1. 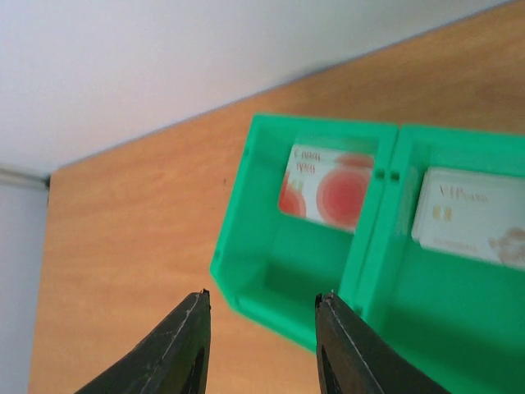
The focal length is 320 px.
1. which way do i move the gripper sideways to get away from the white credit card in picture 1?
Left.
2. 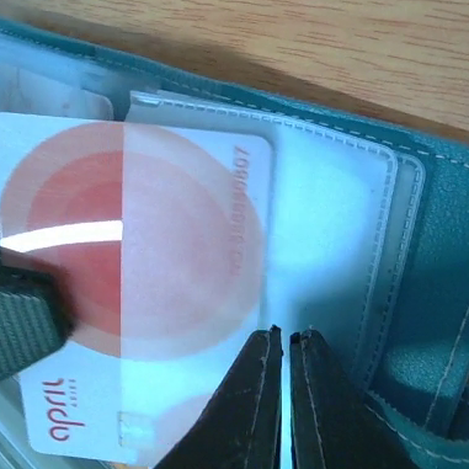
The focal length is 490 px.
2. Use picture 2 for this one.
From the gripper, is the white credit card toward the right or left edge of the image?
Left.
